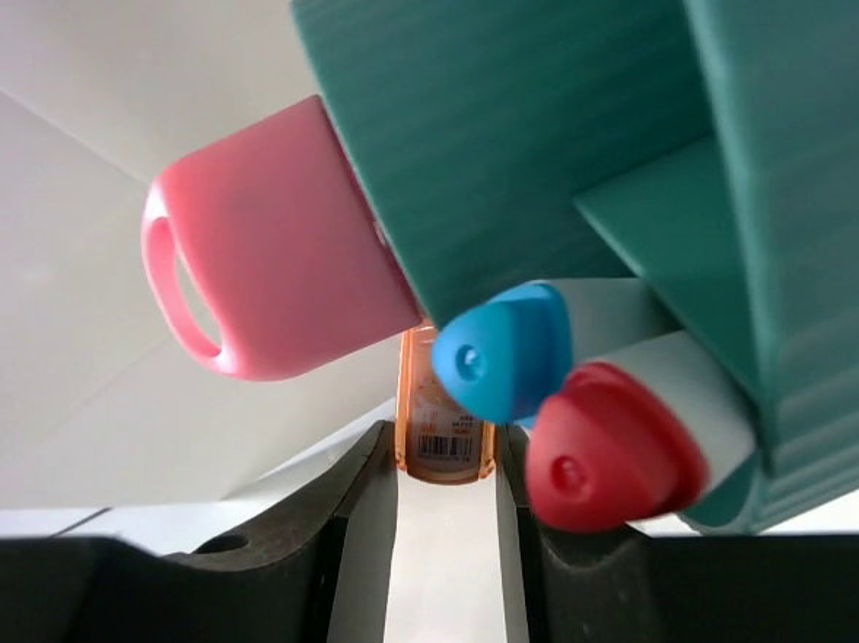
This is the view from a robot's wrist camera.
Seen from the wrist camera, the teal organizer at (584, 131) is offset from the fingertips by 20 mm to the right.
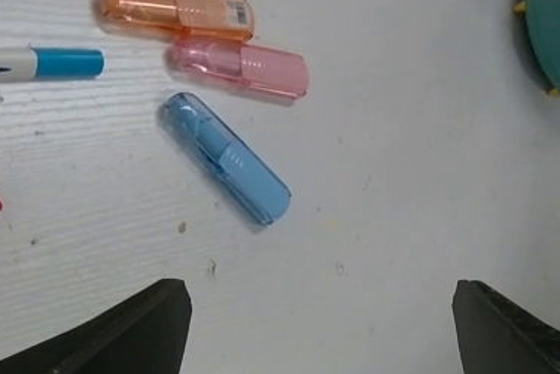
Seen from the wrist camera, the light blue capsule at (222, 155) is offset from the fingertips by 56 mm to the left.
